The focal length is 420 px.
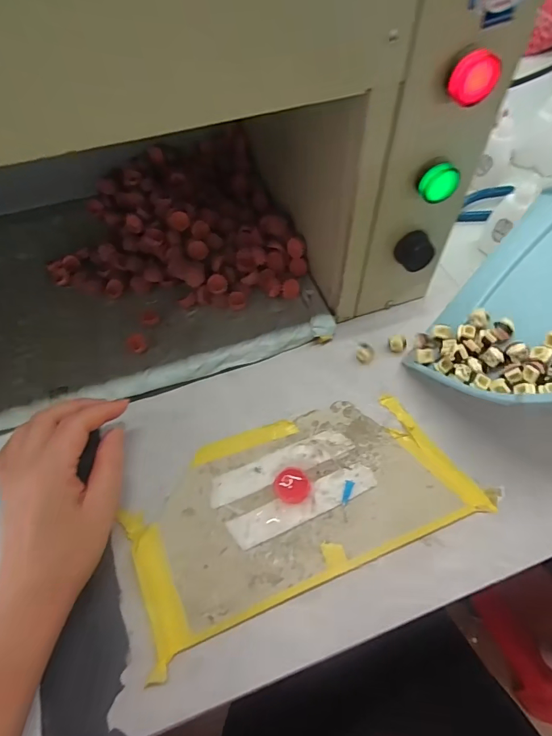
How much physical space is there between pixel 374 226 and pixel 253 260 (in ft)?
0.437

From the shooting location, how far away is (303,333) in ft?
1.292

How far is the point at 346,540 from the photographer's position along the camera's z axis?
302 millimetres

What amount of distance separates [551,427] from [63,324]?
454 mm

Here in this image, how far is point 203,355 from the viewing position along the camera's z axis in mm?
380

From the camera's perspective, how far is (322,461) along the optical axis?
1.094 feet

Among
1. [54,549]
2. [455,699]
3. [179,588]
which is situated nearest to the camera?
[54,549]

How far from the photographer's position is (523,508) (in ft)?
1.022

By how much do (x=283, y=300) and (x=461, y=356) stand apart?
0.570 ft

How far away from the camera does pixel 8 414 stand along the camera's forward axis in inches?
13.91

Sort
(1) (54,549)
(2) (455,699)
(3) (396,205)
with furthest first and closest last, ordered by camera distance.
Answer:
(2) (455,699) > (3) (396,205) > (1) (54,549)

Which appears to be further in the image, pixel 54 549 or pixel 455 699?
pixel 455 699

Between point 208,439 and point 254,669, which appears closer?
point 254,669

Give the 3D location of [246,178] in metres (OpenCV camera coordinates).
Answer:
(-0.034, -0.223, 0.489)

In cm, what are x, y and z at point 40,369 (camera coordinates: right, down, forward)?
(-21.4, 0.2, 37.8)

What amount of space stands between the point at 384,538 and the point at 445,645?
0.221m

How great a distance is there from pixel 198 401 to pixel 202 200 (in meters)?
0.248

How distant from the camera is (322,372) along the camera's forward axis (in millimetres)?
389

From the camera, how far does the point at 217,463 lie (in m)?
0.338

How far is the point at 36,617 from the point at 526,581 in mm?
869

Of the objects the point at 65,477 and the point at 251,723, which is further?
the point at 251,723

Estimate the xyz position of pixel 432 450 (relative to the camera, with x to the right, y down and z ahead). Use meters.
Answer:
(0.127, 0.067, 0.338)

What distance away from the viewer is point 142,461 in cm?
32.9
